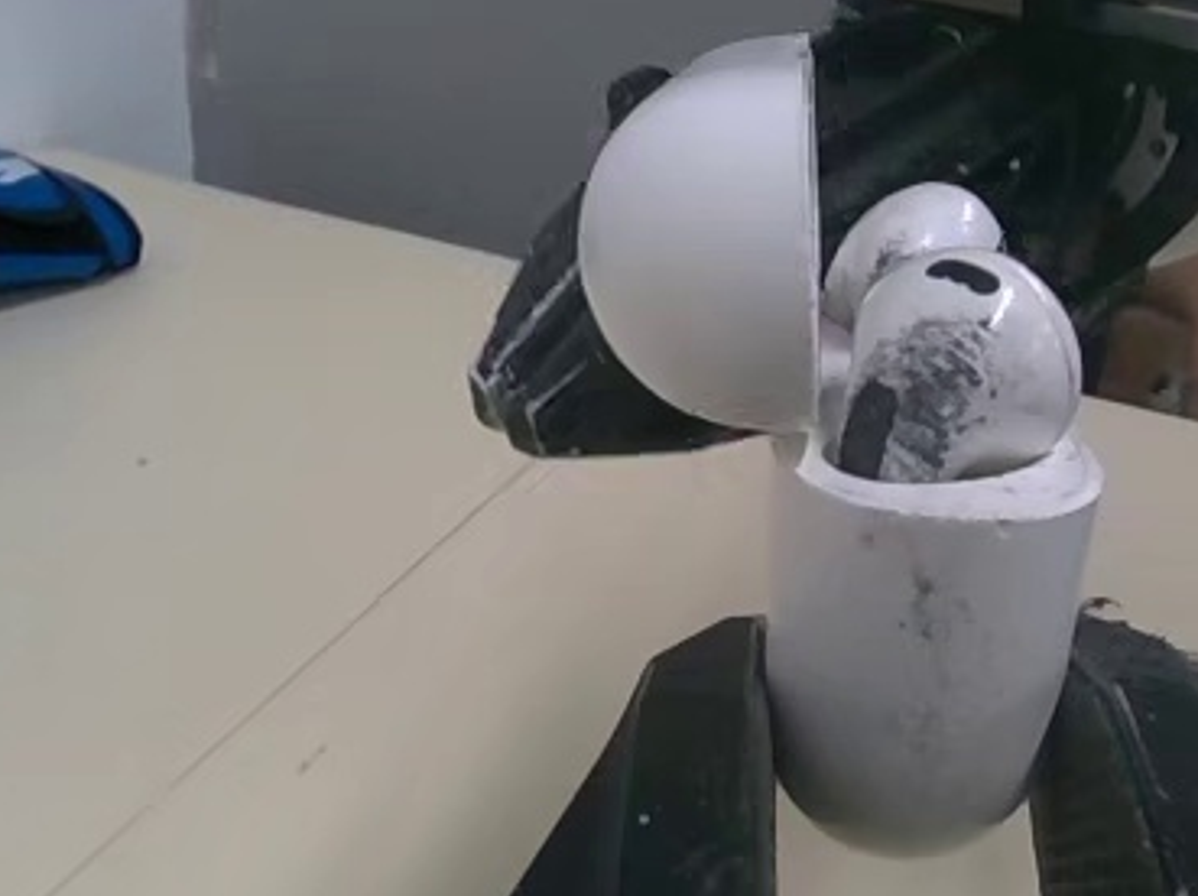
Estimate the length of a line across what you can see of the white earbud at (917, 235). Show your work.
Real span ≈ 1.1 cm
Edge pixels: (825, 287), (981, 201)
Span in pixels = √((981 - 825)² + (287 - 201)²) = 178 px
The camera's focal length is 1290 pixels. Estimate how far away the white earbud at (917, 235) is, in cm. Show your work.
Depth = focal length · real span / span in pixels = 1290 · 1.1 / 178 = 8.0 cm
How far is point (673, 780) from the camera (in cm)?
7.0
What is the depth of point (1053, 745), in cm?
8.2
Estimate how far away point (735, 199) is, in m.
0.08
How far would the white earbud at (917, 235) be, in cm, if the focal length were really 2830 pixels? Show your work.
Depth = focal length · real span / span in pixels = 2830 · 1.1 / 178 = 17.5 cm
